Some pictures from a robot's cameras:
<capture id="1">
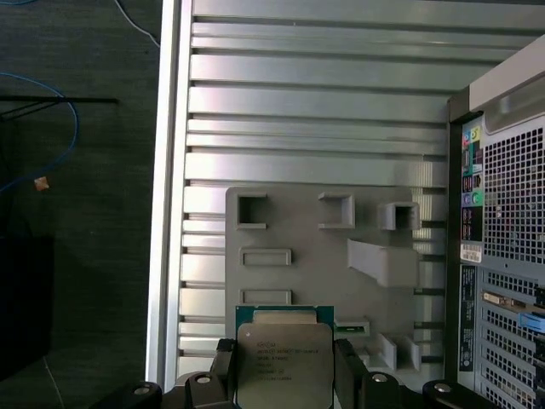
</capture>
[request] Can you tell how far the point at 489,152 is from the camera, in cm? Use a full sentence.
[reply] In this image, the depth of the point at 489,152 is roughly 33.7 centimeters.
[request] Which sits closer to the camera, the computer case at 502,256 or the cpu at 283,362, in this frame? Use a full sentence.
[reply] Between the cpu at 283,362 and the computer case at 502,256, the nearer to the camera turns out to be the cpu.
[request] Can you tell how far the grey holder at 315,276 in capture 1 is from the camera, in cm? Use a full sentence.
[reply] The camera is separated from the grey holder at 315,276 in capture 1 by 38.8 centimeters.
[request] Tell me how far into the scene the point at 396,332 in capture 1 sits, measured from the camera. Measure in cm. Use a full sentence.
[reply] The range from the camera to the point at 396,332 in capture 1 is 38.7 centimeters.
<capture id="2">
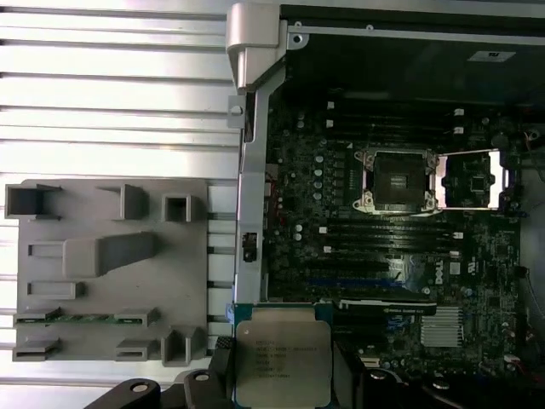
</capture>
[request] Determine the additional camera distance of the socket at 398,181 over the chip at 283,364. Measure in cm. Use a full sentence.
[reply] The difference in camera distance, the socket at 398,181 minus the chip at 283,364, is 23.5 centimeters.
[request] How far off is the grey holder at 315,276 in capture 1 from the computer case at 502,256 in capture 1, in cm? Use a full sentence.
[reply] The distance of the computer case at 502,256 in capture 1 from the grey holder at 315,276 in capture 1 is about 18.6 centimeters.
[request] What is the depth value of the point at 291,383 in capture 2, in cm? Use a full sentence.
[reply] The z-distance from the camera to the point at 291,383 in capture 2 is 14.2 centimeters.
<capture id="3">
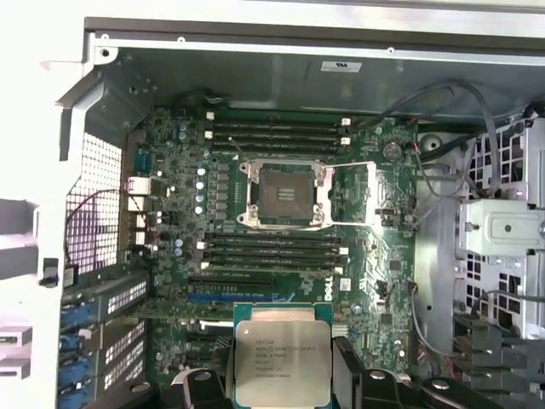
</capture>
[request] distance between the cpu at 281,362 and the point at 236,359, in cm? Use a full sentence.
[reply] The estimated distance from the point at 236,359 to the cpu at 281,362 is 1.9 centimeters.
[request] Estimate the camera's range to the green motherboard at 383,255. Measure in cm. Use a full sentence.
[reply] Looking through the camera, the green motherboard at 383,255 is about 36.7 centimeters away.
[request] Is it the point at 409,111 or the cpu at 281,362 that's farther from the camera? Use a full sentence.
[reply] Between the point at 409,111 and the cpu at 281,362, the one lying at greater depth is the point at 409,111.
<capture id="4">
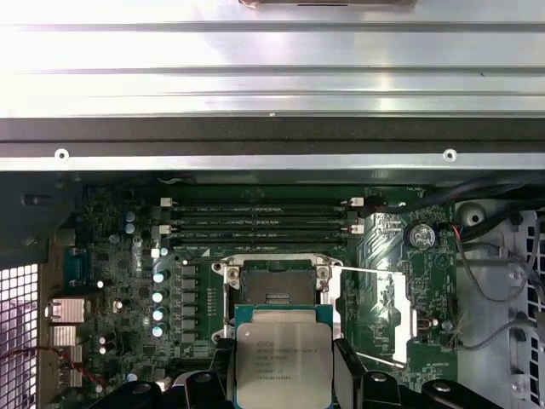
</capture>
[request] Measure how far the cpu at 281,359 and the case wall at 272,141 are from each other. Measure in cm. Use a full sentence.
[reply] A string stretched from the cpu at 281,359 to the case wall at 272,141 would measure 9.2 centimeters.
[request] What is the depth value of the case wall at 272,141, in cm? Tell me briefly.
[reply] The case wall at 272,141 sits 11.9 centimeters from the camera.
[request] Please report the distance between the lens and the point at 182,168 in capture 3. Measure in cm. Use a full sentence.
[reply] Relative to the camera, the point at 182,168 in capture 3 sits at a depth of 36.6 centimeters.
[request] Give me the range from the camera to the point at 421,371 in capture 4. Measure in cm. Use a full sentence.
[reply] The camera sees the point at 421,371 in capture 4 at a depth of 26.6 centimeters.
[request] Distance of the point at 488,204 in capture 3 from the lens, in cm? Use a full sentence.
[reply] The range from the camera to the point at 488,204 in capture 3 is 28.6 centimeters.
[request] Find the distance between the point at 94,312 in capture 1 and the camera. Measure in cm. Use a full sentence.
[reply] From where the picture was taken, the point at 94,312 in capture 1 is about 121.0 centimeters away.
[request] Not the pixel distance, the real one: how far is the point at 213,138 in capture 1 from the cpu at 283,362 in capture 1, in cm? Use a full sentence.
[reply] A straight line from the point at 213,138 in capture 1 to the cpu at 283,362 in capture 1 would be 30.6 centimeters long.
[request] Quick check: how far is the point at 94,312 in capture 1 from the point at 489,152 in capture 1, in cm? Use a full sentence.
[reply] distance from the point at 94,312 in capture 1 to the point at 489,152 in capture 1 is roughly 130.2 centimeters
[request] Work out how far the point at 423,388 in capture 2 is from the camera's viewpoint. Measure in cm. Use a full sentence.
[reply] The point at 423,388 in capture 2 sits 10.0 centimeters from the camera.
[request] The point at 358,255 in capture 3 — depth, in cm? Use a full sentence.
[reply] The distance between the lens and the point at 358,255 in capture 3 is 36.7 centimeters.
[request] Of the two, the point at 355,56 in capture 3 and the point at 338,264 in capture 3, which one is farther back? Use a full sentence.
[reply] Of the point at 355,56 in capture 3 and the point at 338,264 in capture 3, the one sitting further away is the point at 338,264 in capture 3.
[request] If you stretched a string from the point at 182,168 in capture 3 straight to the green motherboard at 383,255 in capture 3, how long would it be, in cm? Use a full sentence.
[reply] The vector from the point at 182,168 in capture 3 to the green motherboard at 383,255 in capture 3 has a length of 23.9 centimeters.
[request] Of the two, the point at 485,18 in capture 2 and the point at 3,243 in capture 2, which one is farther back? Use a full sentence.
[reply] In terms of distance to the camera, between the point at 485,18 in capture 2 and the point at 3,243 in capture 2 the larger belongs to the point at 3,243 in capture 2.
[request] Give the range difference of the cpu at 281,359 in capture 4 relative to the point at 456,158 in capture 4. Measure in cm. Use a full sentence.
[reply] The depth offset of the cpu at 281,359 in capture 4 relative to the point at 456,158 in capture 4 is 2.3 centimeters.
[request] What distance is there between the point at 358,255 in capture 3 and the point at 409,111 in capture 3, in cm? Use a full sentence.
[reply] Measured point to point, the point at 358,255 in capture 3 and the point at 409,111 in capture 3 are 16.3 centimeters apart.
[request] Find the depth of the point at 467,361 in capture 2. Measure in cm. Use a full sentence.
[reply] The point at 467,361 in capture 2 is at a depth of 37.5 centimeters.
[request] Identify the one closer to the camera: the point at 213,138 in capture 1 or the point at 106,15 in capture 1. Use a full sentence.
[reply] Of the point at 213,138 in capture 1 and the point at 106,15 in capture 1, the one in front from the camera's view is the point at 213,138 in capture 1.
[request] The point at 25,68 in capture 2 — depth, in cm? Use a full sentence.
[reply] The point at 25,68 in capture 2 has a depth from the camera of 39.7 centimeters.
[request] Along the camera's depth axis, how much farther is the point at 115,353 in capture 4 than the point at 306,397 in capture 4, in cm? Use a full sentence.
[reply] The range offset of the point at 115,353 in capture 4 beyond the point at 306,397 in capture 4 is 11.8 centimeters.
